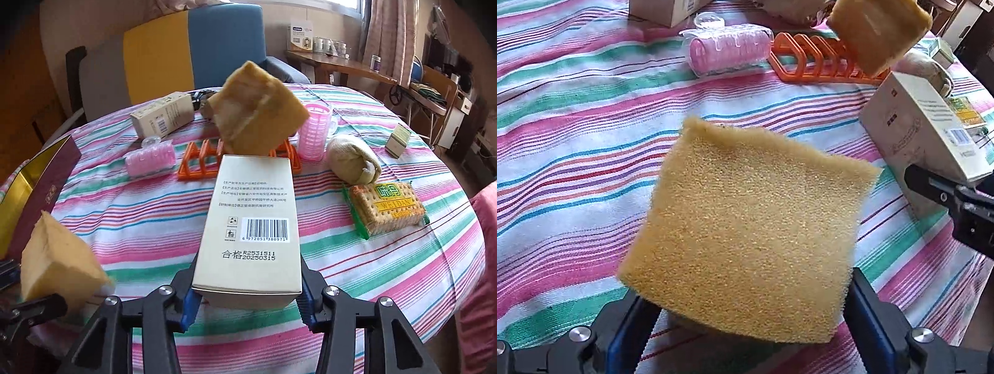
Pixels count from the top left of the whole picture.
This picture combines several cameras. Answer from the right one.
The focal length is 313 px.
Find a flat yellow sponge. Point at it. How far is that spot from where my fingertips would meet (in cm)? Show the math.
Where the fingertips would meet: pixel (749, 268), depth ≈ 13.1 cm
Flat yellow sponge: pixel (752, 234), depth ≈ 9.1 cm
Ahead = object depth - fingertip depth = 9.1 - 13.1 = -4.0 cm
Right of the fingertips ≈ 0.1 cm
Down from the fingertips ≈ -2.1 cm
Distance = √(ahead² + right² + down²) = √((-4.0)² + 0.1² + (-2.1)²) = 4.5 cm
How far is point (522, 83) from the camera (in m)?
0.173
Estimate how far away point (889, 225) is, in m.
0.188
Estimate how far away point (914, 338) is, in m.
0.070
